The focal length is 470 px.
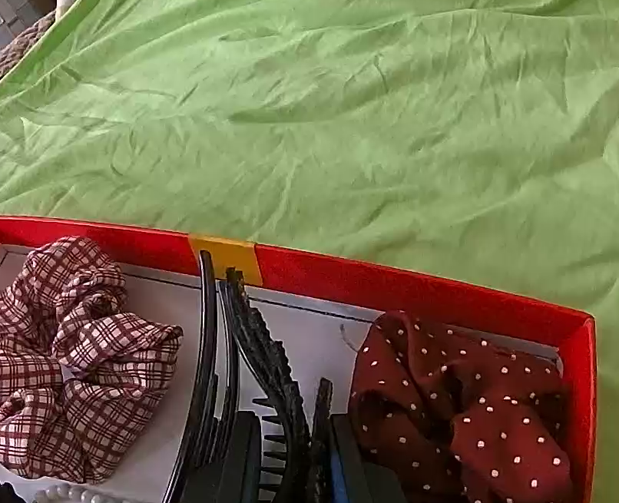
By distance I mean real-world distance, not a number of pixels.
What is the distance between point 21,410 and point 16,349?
0.092 feet

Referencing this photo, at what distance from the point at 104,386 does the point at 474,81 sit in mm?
221

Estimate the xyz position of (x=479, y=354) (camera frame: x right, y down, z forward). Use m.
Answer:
(0.048, 0.028, 0.123)

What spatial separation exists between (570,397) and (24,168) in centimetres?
30.2

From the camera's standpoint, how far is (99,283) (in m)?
0.154

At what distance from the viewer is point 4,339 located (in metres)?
0.138

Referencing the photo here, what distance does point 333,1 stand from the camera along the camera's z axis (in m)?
0.274

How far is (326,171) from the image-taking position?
203mm

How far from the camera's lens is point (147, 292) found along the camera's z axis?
0.177 m

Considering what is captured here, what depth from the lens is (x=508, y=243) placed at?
0.565 feet

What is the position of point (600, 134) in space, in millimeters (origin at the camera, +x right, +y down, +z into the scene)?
(143, -61, 196)

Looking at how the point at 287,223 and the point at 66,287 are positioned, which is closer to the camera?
the point at 66,287

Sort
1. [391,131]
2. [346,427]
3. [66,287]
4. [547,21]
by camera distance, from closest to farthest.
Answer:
[346,427], [66,287], [391,131], [547,21]

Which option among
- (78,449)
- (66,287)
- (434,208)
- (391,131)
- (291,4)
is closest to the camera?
(78,449)

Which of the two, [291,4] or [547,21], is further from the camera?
[291,4]

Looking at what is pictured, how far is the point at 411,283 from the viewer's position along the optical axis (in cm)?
14.0

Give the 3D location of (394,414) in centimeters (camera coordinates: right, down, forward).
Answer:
(2.2, 4.1, 11.4)

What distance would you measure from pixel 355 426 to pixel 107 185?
17.4cm

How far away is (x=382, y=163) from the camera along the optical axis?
202 millimetres

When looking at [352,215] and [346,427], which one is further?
[352,215]

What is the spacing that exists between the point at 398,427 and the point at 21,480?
0.143 metres

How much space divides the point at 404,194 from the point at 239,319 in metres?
0.101

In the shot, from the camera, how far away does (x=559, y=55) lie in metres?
0.232
